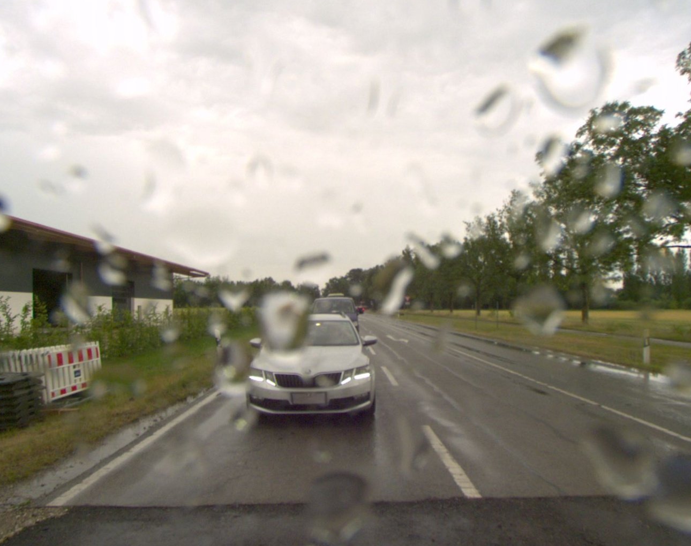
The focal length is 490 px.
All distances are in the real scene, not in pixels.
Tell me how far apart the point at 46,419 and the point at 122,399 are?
1801 mm

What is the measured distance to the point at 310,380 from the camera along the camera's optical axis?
236 inches

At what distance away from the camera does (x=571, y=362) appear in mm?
16043

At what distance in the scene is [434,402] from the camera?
8825mm

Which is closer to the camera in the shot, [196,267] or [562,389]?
[562,389]

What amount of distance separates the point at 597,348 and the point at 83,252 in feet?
142

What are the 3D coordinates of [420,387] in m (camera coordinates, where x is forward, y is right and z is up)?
(10.41, 1.59, -2.51)

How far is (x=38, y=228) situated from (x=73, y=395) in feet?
84.5

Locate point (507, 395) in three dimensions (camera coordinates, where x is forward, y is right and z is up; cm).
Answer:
(938, 311, -240)

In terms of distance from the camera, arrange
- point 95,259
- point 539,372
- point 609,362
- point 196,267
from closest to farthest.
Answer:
point 539,372
point 609,362
point 95,259
point 196,267

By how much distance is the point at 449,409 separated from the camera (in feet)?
26.7

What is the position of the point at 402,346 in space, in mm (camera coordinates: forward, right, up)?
(20233, 2322, -3127)

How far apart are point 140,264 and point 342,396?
192 feet

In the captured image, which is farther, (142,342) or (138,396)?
(142,342)

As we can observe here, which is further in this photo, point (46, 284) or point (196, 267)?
point (46, 284)

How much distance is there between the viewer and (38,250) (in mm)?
38520

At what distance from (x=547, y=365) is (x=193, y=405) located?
10457 millimetres

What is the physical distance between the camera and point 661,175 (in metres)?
19.6

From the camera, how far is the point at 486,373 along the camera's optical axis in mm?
12200

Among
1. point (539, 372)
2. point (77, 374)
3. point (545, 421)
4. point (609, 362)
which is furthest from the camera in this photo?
point (609, 362)

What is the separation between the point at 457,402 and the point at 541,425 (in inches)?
78.9

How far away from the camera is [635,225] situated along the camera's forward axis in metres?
20.5

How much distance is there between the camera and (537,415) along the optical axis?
298 inches
